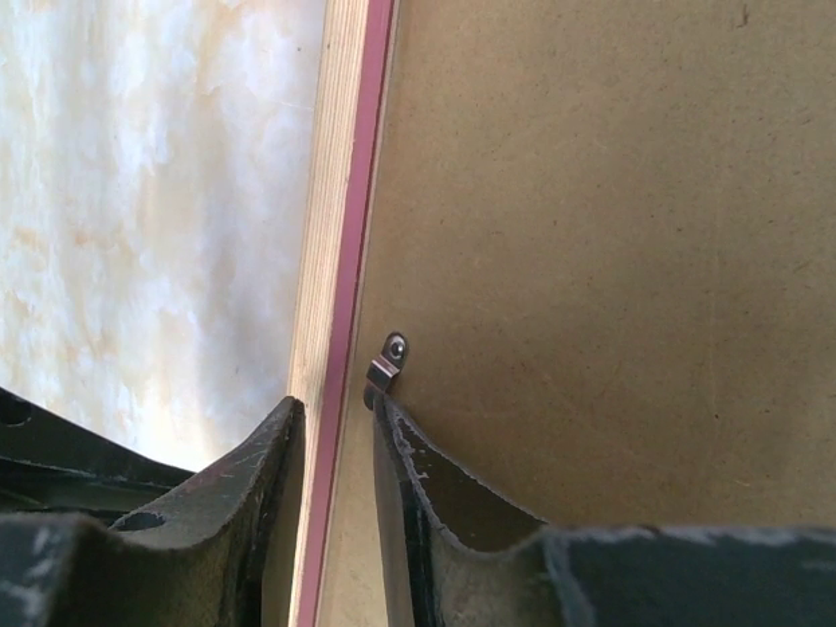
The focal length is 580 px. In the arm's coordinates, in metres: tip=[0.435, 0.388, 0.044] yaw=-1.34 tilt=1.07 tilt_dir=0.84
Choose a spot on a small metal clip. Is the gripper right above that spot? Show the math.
Small metal clip: pixel (388, 365)
Going straight down, the gripper lands at: (371, 399)
Gap right in the image ≈ 0.007 m
Gap up in the image ≈ 0.010 m
Image right, in the arm's axes = (cos(yaw), sin(yaw)) = (cos(-1.34), sin(-1.34)) = (0.229, -0.973)
Image up, in the arm's axes = (-sin(yaw), cos(yaw)) = (0.973, 0.229)
Move = gap right × image right + gap up × image up = 0.007 × (0.229, -0.973) + 0.010 × (0.973, 0.229) = (0.011, -0.005) m
New position = tip + move = (0.435, 0.388) + (0.011, -0.005) = (0.446, 0.383) m
Length of the move = √(0.011² + (-0.005)²) = 0.012 m
Lined up (within 0.02 m)? 0.012 < 0.02, so yes
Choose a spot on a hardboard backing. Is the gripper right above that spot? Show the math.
Hardboard backing: pixel (644, 267)
Going straight down, the gripper lands at: (371, 399)
Gap right in the image ≈ 0.070 m
Gap up in the image ≈ 0.034 m
Image right, in the arm's axes = (cos(yaw), sin(yaw)) = (cos(-1.34), sin(-1.34)) = (0.229, -0.973)
Image up, in the arm's axes = (-sin(yaw), cos(yaw)) = (0.973, 0.229)
Move = gap right × image right + gap up × image up = 0.070 × (0.229, -0.973) + 0.034 × (0.973, 0.229) = (0.049, -0.060) m
New position = tip + move = (0.435, 0.388) + (0.049, -0.060) = (0.484, 0.328) m
Length of the move = √(0.049² + (-0.060)²) = 0.077 m
Lined up (within 0.02 m)? 0.077 ≥ 0.02, so no
